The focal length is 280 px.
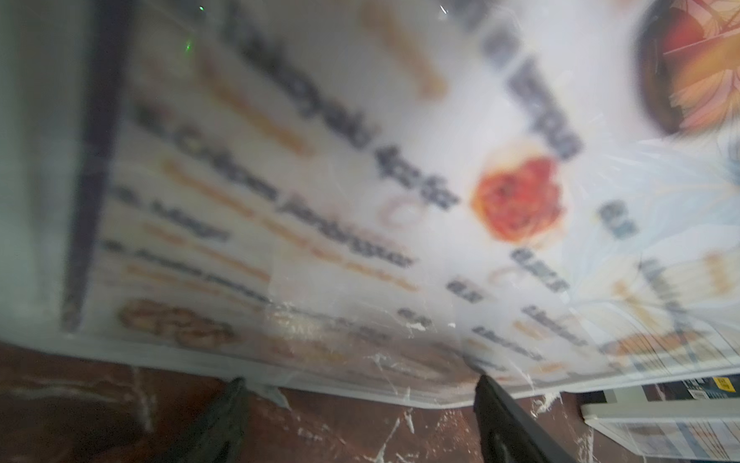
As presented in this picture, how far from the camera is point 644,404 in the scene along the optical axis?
0.24 m

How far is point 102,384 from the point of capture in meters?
0.08

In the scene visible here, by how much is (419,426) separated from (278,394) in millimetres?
80

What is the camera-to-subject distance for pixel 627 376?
101mm

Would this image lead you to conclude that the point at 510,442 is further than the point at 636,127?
Yes

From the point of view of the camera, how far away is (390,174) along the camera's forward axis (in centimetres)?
4.5

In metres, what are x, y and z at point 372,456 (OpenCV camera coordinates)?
(0.001, 0.093, 0.125)

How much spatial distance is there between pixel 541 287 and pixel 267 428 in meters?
0.10

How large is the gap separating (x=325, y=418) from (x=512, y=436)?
0.07 meters

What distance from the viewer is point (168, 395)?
0.09 metres

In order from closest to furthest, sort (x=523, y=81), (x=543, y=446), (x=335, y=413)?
(x=523, y=81)
(x=543, y=446)
(x=335, y=413)

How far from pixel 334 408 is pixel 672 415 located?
0.28 meters

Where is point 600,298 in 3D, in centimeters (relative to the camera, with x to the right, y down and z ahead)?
(5.3, 1.4, 6.7)

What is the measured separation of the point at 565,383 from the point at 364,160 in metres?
0.12

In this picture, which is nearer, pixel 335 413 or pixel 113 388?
pixel 113 388

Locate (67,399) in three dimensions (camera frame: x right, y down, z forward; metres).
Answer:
(-0.080, 0.042, 0.072)

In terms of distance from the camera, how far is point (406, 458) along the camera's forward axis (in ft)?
0.45

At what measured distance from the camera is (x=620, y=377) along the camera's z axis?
0.10 m

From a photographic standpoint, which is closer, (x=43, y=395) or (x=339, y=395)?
(x=43, y=395)

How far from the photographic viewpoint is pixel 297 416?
4.27 inches

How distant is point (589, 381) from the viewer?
10.7cm

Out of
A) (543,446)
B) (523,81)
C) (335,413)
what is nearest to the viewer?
(523,81)

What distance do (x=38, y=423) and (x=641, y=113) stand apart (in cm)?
13.9
